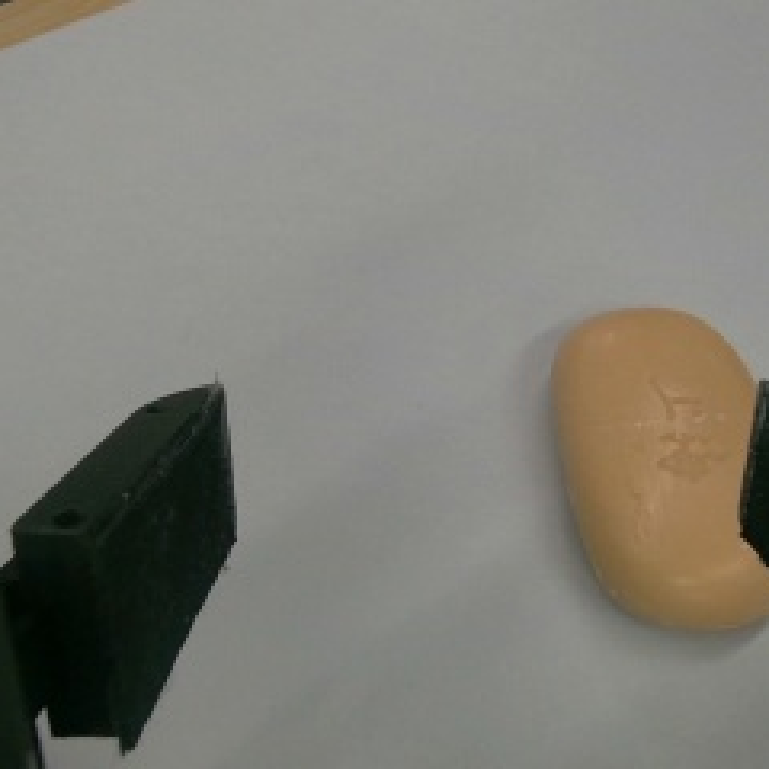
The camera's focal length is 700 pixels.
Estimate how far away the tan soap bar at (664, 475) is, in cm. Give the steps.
Actual size ~ 8.5 cm
Edge pixels: (642, 310), (685, 624)
Size in pixels = sqrt((685 - 642)**2 + (624 - 310)**2) = 317 px
Distance = focal length * actual size / size in pixels = 700 * 8.5 / 317 = 18.8 cm
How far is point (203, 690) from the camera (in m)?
0.171
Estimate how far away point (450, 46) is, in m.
0.300
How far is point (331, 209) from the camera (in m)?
0.253
